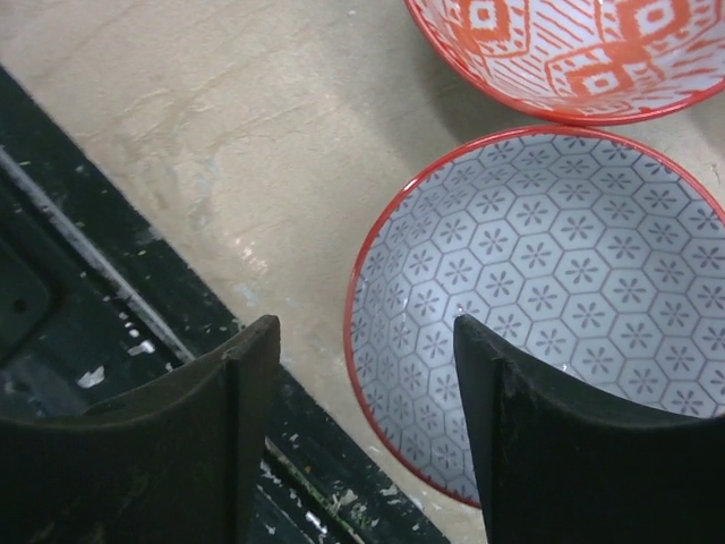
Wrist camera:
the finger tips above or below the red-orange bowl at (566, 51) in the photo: below
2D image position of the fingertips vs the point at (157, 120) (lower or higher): lower
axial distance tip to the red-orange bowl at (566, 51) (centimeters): 7.9
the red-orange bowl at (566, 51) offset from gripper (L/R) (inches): right by 2.8
